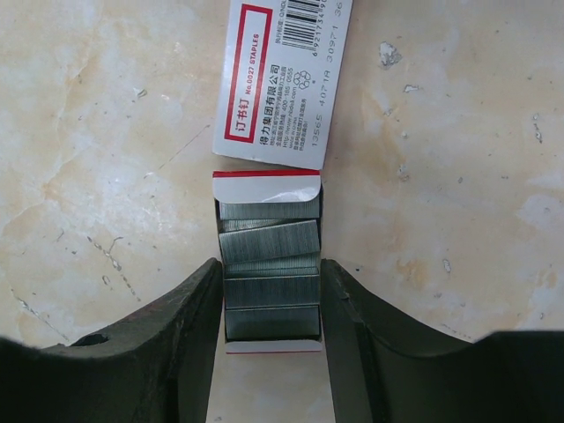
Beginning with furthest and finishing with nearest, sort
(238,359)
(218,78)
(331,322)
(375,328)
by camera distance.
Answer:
1. (238,359)
2. (218,78)
3. (331,322)
4. (375,328)

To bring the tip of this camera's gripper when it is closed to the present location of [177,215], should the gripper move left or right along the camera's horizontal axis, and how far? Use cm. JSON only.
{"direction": "left", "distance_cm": 3.7}

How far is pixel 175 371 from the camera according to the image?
0.08m

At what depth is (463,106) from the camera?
14.1cm

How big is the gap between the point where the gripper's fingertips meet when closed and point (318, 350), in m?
0.04

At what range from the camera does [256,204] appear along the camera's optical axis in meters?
0.13

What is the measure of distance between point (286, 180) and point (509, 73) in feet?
0.30

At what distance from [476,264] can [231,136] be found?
110 mm

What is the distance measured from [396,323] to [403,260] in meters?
0.07

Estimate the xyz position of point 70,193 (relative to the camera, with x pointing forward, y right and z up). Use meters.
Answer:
(0.144, -0.080, 0.007)

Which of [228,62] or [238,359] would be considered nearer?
[228,62]

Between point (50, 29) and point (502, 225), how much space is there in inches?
7.21

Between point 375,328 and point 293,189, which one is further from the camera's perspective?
point 293,189

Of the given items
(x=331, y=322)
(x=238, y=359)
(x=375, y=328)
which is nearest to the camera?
(x=375, y=328)

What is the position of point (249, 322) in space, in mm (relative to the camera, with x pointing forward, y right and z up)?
(145, -12, -42)

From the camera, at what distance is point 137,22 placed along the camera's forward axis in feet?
0.43

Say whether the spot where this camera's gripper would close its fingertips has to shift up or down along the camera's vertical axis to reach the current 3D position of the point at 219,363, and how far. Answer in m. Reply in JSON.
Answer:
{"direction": "down", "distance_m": 0.043}

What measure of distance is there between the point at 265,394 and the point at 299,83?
12.8 centimetres

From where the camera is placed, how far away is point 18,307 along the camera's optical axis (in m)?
0.15

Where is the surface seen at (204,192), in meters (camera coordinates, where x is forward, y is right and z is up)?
(0.145, -0.029, 0.007)

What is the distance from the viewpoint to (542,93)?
14.0cm

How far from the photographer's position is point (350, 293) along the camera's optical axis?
104 mm

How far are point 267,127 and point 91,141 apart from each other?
67 millimetres

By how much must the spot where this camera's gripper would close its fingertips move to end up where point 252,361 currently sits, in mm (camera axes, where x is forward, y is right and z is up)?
(12, -9, -42)

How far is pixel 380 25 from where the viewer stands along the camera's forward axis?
0.441 ft

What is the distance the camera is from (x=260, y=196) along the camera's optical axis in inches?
5.16
